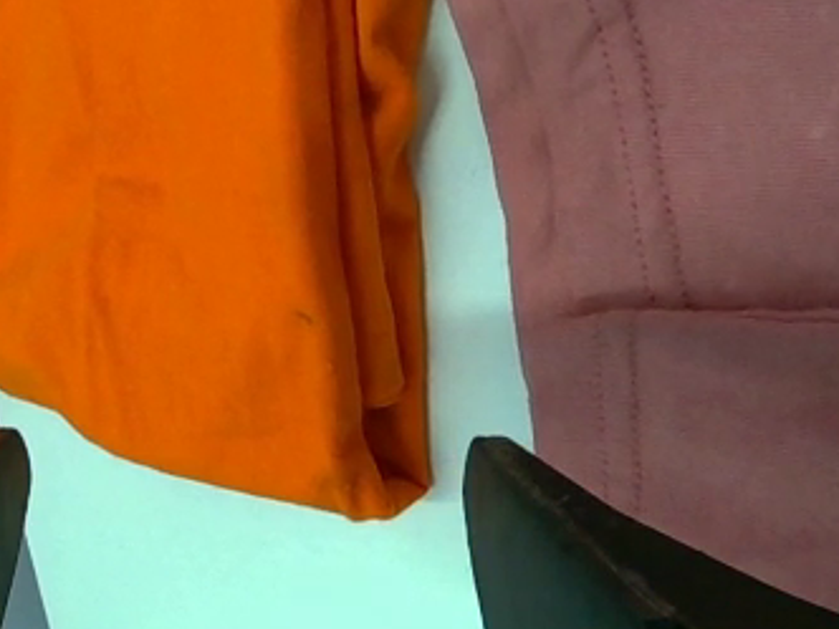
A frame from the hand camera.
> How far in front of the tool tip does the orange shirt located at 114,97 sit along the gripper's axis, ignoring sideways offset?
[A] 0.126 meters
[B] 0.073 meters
A
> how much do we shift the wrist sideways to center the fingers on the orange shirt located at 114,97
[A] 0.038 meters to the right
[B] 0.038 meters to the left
B
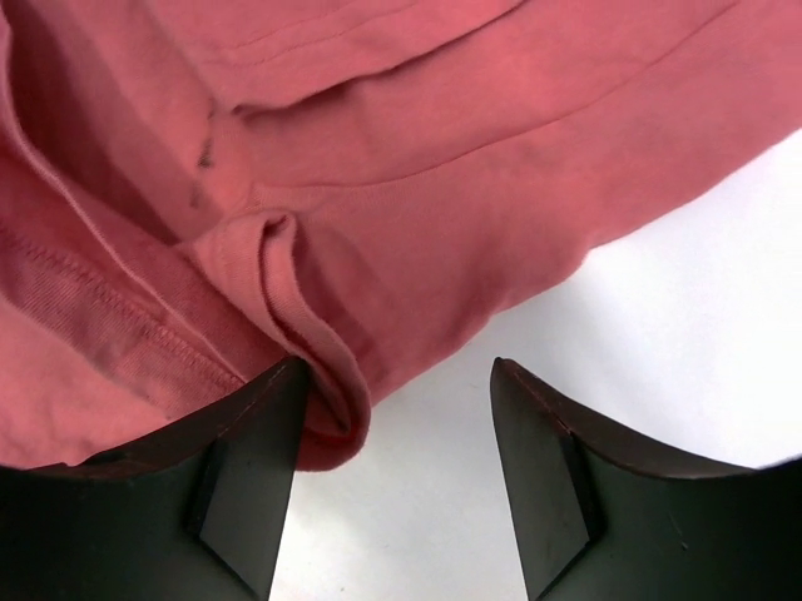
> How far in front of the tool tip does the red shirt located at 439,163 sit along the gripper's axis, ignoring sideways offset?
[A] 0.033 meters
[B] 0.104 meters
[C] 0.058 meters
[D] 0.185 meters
C
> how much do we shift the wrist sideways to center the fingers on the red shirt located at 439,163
0.014 meters to the right
